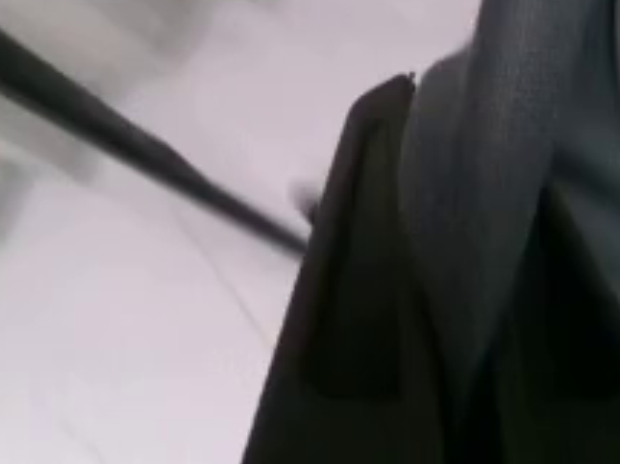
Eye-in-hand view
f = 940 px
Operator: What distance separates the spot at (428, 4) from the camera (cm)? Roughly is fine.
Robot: Approximately 134 cm.
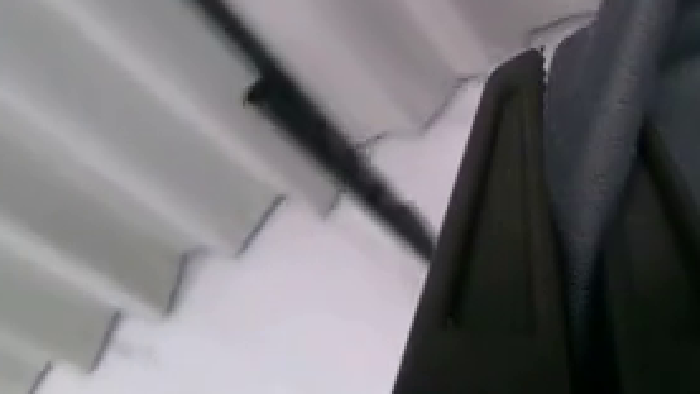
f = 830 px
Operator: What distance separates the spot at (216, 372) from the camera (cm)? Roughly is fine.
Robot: Approximately 152 cm.
